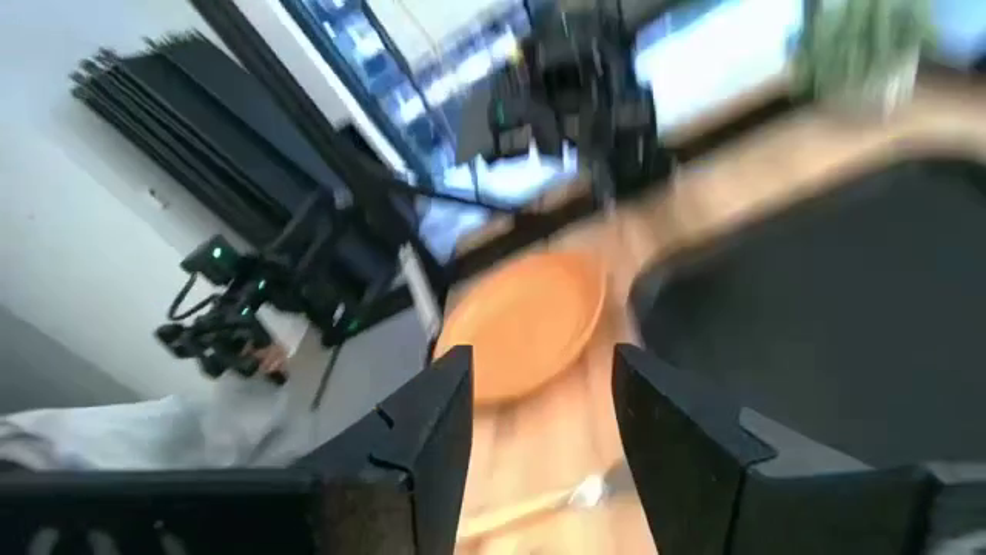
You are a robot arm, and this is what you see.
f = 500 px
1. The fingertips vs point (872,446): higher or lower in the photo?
Higher.
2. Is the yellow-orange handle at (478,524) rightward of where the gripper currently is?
Nope.
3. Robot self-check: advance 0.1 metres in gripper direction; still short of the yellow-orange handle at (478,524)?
Yep.
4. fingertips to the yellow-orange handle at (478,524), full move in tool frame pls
Left 0.034 metres / down 0.333 metres / forward 0.267 metres.
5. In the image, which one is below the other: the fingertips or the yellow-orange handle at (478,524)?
The yellow-orange handle at (478,524).
